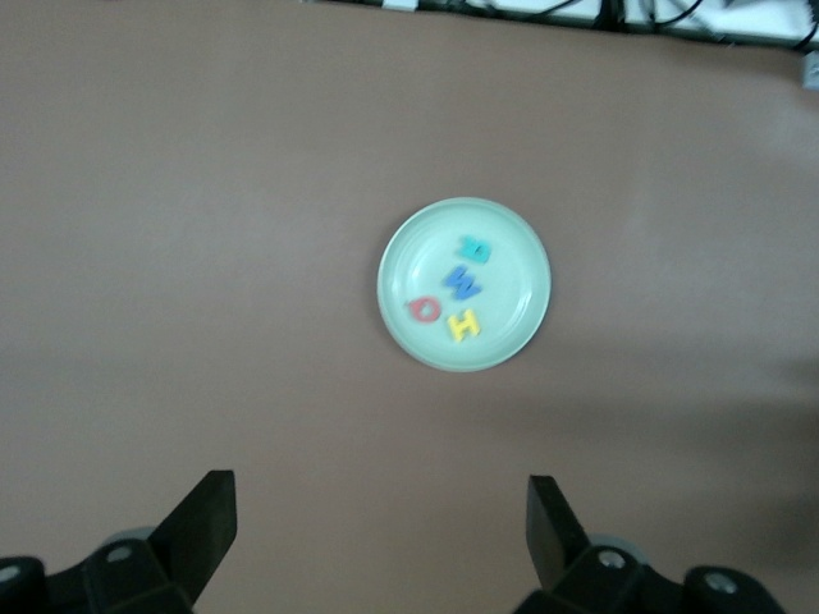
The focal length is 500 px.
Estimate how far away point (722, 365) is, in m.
0.609
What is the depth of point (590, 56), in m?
0.591
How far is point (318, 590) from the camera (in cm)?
62.0
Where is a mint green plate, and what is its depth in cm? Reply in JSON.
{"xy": [465, 255], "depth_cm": 59.5}
